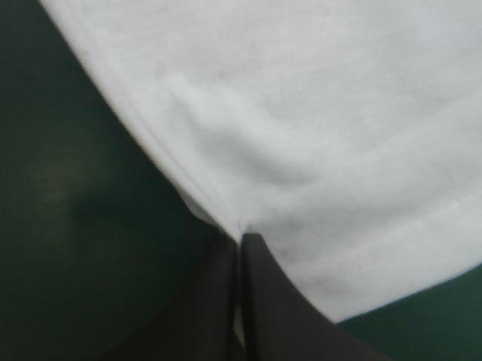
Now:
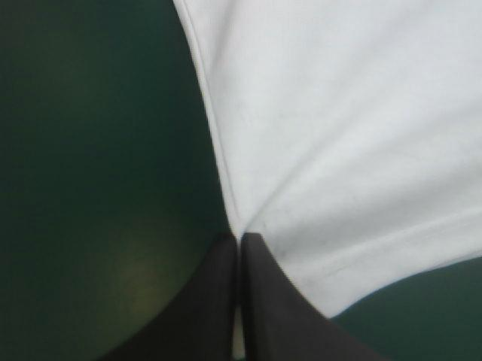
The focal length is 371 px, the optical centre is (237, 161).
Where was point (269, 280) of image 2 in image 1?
on the gripper
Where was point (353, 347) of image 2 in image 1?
on the gripper
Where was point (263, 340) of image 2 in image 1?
on the gripper
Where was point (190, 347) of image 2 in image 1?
on the gripper
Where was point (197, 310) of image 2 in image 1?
on the gripper
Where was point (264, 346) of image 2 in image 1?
on the gripper
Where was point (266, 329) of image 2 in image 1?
on the gripper
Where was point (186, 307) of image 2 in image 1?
on the gripper
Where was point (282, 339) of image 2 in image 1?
on the gripper
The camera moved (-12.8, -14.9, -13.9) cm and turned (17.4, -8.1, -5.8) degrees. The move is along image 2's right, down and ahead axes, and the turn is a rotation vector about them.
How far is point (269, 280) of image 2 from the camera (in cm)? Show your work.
Same point in image 1: it moves with the camera, so can't triangulate
Estimated depth ≈ 8.7 cm
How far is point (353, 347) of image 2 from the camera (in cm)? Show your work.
Same point in image 1: it moves with the camera, so can't triangulate
Estimated depth ≈ 6.2 cm
